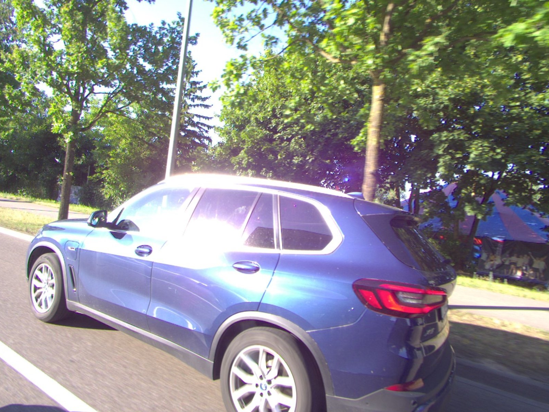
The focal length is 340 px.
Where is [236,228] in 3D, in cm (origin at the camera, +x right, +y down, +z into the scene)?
(-31, 18, 274)

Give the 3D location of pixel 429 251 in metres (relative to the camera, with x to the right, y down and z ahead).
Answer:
(0.91, 0.26, 1.99)

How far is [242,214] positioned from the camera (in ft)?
9.18

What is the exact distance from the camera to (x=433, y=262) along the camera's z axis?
6.47 feet

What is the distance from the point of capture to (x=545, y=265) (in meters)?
14.7

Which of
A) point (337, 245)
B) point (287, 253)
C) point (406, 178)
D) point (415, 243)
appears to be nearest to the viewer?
point (415, 243)

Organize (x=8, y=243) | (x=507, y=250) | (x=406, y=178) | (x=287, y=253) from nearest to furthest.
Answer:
(x=287, y=253) → (x=8, y=243) → (x=406, y=178) → (x=507, y=250)

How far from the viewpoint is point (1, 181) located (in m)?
33.1

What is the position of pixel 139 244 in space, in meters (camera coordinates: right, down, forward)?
(-1.22, 0.34, 3.05)

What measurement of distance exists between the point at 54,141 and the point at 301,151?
2531 centimetres

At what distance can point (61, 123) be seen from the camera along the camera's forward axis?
11.1m

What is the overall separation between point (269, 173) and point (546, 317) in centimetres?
1182

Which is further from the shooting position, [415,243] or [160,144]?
[160,144]

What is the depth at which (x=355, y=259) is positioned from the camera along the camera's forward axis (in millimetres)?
2120

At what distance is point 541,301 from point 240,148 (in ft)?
45.7

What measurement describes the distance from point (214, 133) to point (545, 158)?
18100 millimetres

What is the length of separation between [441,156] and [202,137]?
19245mm

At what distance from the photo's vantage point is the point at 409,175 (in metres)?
12.4

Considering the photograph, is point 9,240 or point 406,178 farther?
point 406,178

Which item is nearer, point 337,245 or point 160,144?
point 337,245

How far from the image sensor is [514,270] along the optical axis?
599 inches

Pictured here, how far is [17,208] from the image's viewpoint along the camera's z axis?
1681 cm

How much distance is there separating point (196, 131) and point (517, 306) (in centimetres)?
2725
